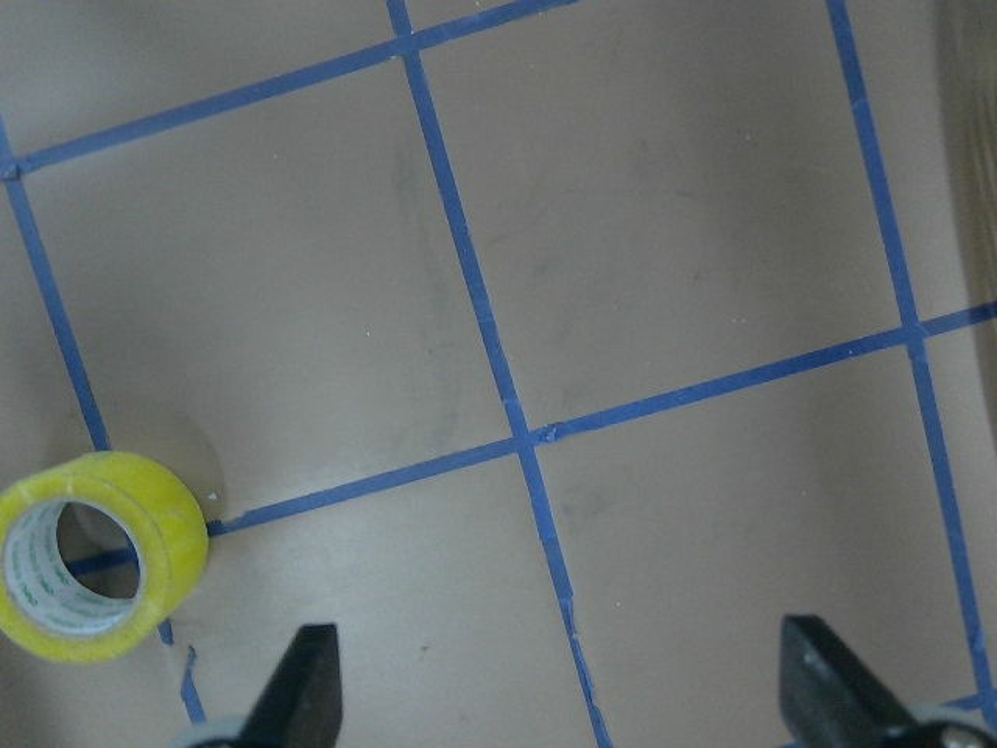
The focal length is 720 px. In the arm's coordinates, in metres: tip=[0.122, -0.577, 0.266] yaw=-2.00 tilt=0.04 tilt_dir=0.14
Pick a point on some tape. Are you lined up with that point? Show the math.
Tape: pixel (53, 616)
Where the gripper would land: (534, 445)
Offset right in the picture: about -0.281 m
Offset up in the picture: about -0.090 m
Picture right, in the arm's axes = (cos(yaw), sin(yaw)) = (cos(-2.00), sin(-2.00)) = (-0.416, -0.909)
Picture up, in the arm's axes = (-sin(yaw), cos(yaw)) = (0.909, -0.416)
Move = offset right * picture right + offset up * picture up = -0.281 * (-0.416, -0.909) + (-0.090) * (0.909, -0.416) = (0.035, 0.293) m
New position = tip + move = (0.122, -0.577) + (0.035, 0.293) = (0.157, -0.284) m
Distance to move = sqrt(0.035^2 + 0.293^2) = 0.295 m
Lined up (within 0.02 m)? 0.295 >= 0.02, so no
